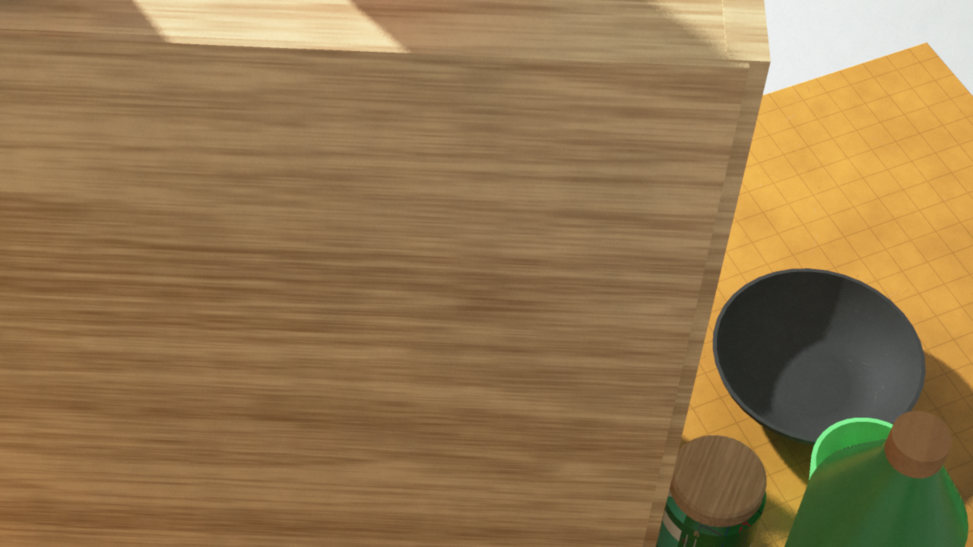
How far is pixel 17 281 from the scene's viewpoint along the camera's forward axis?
29.93 inches

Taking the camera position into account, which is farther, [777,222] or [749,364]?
[777,222]

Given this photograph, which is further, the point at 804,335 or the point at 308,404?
the point at 804,335

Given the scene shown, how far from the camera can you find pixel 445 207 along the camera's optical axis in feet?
2.316

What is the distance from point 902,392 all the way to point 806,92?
12.82 inches

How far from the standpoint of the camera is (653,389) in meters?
0.816

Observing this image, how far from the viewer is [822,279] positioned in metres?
1.202

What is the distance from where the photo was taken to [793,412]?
45.96 inches

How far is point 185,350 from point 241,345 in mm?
30

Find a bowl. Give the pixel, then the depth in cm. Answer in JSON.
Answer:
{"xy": [816, 352], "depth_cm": 120.1}

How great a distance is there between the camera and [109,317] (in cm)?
78.2

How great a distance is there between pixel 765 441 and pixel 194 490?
1.452ft

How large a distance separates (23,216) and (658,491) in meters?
0.389

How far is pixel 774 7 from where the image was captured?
2.313 meters

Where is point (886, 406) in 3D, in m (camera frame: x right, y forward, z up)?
(0.291, 1.157, -0.097)

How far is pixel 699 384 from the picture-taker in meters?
1.185

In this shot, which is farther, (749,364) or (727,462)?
(749,364)

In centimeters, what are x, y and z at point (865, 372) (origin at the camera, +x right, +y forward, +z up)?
(28.3, 118.8, -7.4)
